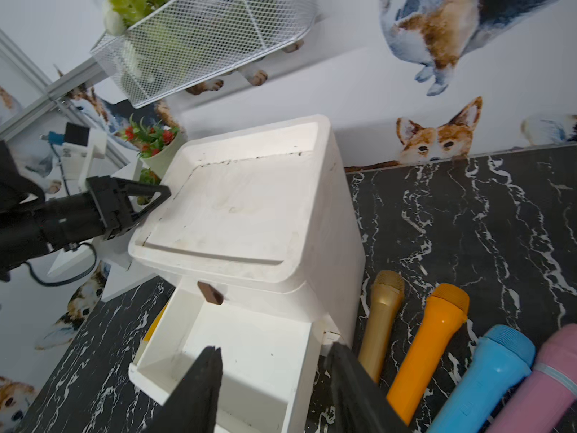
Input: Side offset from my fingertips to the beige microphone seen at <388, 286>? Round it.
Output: 17 centimetres right.
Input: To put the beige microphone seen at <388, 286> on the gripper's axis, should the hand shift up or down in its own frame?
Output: Down.
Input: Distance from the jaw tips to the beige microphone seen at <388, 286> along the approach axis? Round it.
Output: Roughly 23 centimetres.
